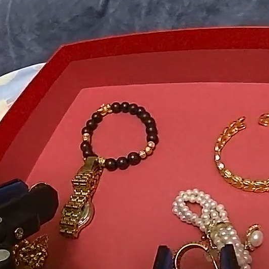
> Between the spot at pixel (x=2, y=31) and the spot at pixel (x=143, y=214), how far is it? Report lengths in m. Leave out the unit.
0.895
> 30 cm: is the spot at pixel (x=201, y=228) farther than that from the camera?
no
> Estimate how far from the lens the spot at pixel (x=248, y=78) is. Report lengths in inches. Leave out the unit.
8.8
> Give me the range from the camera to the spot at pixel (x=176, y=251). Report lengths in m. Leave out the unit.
0.153
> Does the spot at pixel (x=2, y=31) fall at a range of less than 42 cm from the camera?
no
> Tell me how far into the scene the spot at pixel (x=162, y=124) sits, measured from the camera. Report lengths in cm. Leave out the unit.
22.4
